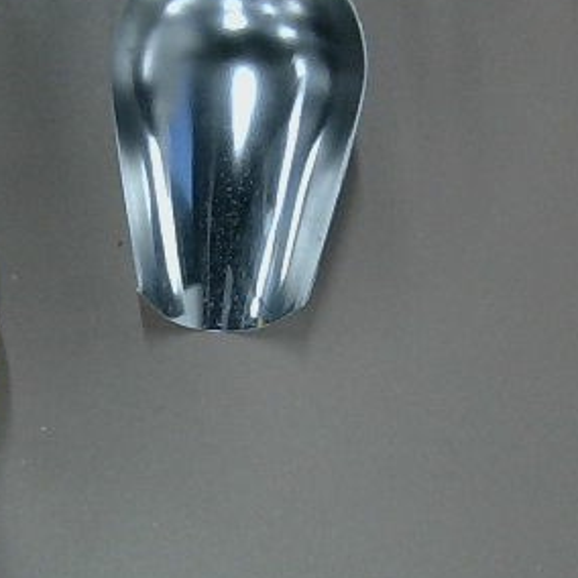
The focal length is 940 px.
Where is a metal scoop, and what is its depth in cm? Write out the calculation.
Location: (239, 37)
Edge pixels: (117, 117), (357, 117)
Apparent span = 357 - 117 = 240 px
True span ≈ 9.3 cm
Depth = focal length × true span / apparent span = 940 × 9.3 / 240 = 36.4 cm
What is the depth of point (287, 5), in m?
0.351
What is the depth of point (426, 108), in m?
0.396
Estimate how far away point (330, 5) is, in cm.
34.8
